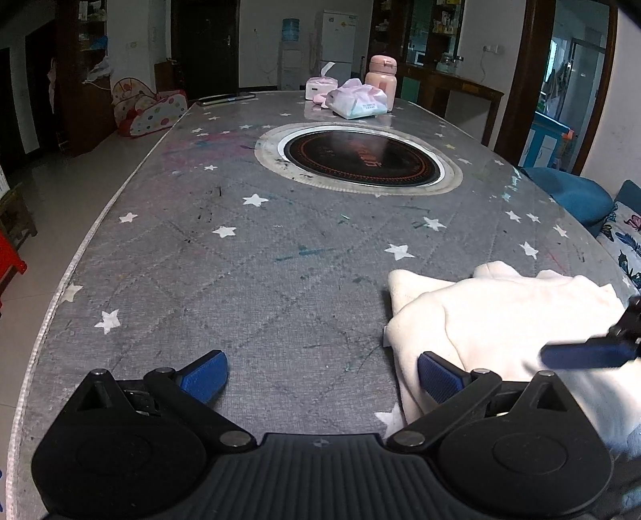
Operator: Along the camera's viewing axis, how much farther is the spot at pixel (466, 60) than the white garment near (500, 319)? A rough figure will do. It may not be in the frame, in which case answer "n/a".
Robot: About 184 cm further away.
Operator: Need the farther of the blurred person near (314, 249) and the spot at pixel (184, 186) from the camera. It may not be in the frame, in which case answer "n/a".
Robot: n/a
